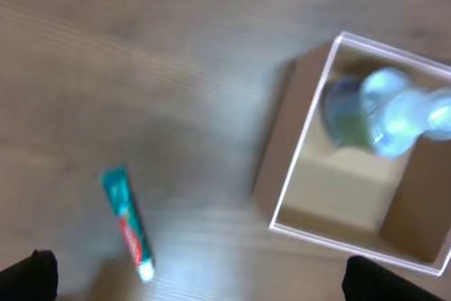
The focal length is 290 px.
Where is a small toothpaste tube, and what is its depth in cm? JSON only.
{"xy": [115, 178], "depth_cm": 36.8}
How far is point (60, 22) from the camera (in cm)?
34.1
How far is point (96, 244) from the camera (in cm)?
38.6
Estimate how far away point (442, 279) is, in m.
0.411
